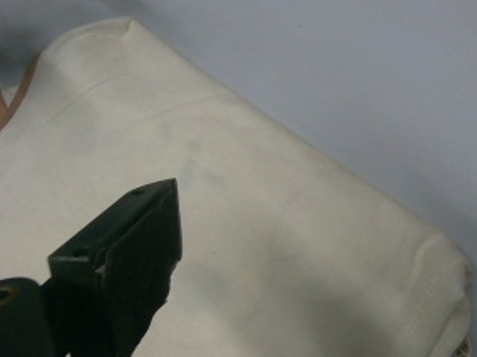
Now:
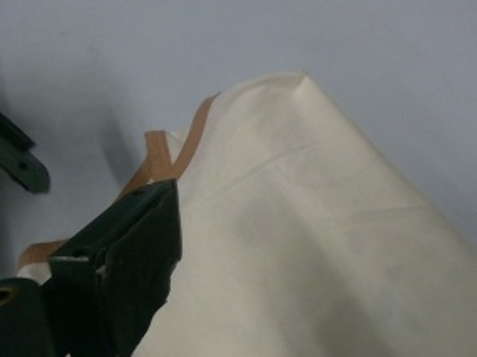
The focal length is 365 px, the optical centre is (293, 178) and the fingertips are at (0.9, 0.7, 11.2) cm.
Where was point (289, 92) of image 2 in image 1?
[118, 37]
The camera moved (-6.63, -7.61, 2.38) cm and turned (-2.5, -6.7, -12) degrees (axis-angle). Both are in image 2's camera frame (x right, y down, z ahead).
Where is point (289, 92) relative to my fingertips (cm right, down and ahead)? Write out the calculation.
Same point in image 1: (118, 37)
Lens distortion: small
Without the rotation = (118, 37) rotated by (2.5, 6.7, 12) degrees = (198, -3)
Shift in y = -3 − 92 = -95 px
Pixels from centre = -3 − 178 = -181 px
Depth = (focal length × move down − pixels from centre × move ahead) ÷ shift = (365 × (-7.61) − (-181) × 2.38) ÷ (-95) = (-2777.65 − (-430.78)) ÷ (-95) = -2346.87 ÷ (-95) = 24.7 cm
Right of the camera = (x − centre x) × depth ÷ focal length = (289 − 293) × 24.7 ÷ 365 = -0.3 cm
Down from the camera = (y − centre y) × depth ÷ focal length = (92 − 178) × 24.7 ÷ 365 = -5.8 cm
From the fingertips = (right, down, depth) − fingertips = (-0.3, -5.8, 24.7) − (0.9, 0.7, 11.2) = (-1.2, -6.5, 13.5) cm
Would the fingertips close on that exact spot? no
